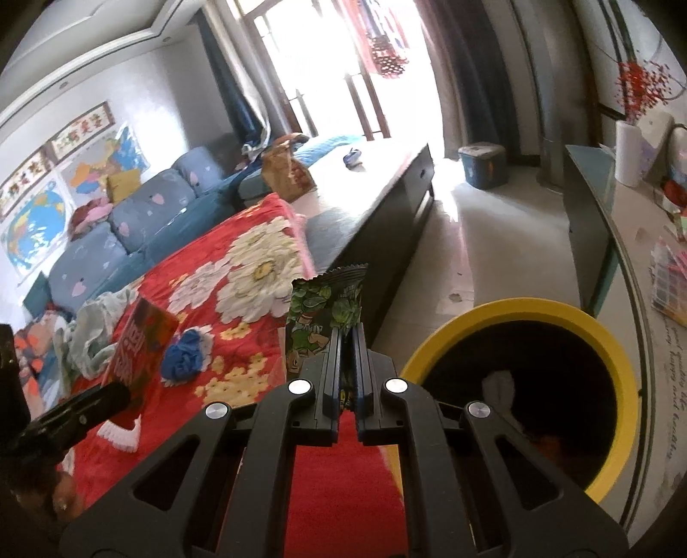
The distance between the lens and the spot at pixel (x=295, y=103) is 2.40 m.
The camera sees the spot at pixel (x=342, y=137) at a depth of 2.02 m.
The spot at pixel (x=214, y=144) sits 2.68 m from the camera.
